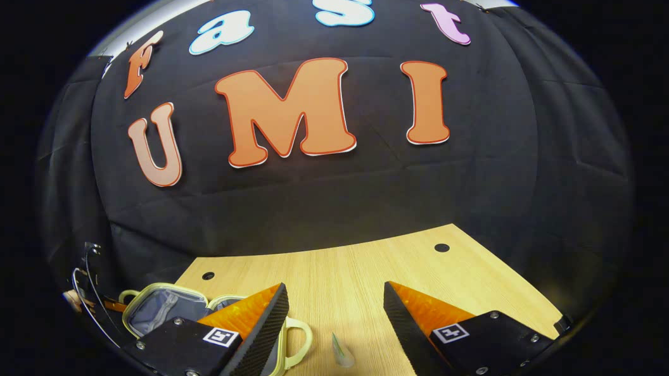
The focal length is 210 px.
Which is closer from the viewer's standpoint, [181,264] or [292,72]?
[292,72]

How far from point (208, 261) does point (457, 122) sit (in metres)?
1.056

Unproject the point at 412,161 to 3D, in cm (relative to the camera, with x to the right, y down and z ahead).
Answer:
(23.1, -9.2, 57.0)

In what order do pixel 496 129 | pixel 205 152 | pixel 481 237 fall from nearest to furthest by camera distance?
1. pixel 205 152
2. pixel 496 129
3. pixel 481 237

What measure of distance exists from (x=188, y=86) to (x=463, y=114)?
0.821 meters

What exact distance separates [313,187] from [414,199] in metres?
0.326

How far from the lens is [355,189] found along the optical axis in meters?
0.590

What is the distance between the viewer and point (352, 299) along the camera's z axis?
0.442 metres

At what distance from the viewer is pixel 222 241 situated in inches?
24.80

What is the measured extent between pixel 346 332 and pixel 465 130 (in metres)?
0.724

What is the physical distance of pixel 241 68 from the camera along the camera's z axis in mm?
396

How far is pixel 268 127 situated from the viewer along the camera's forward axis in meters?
0.479

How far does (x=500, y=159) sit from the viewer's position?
59.1 centimetres

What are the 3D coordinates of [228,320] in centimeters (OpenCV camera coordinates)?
(-6.0, 8.4, 8.0)

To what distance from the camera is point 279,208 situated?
0.593 meters

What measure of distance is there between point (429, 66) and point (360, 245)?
2.288ft

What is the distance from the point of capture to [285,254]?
2.213ft

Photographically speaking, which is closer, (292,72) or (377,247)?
(292,72)

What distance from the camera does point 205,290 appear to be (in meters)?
0.486

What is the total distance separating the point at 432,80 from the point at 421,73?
0.041 metres

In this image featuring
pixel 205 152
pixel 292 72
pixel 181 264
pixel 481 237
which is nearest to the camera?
pixel 292 72

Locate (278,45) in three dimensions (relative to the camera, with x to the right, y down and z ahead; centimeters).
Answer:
(-13.9, -41.6, 38.7)
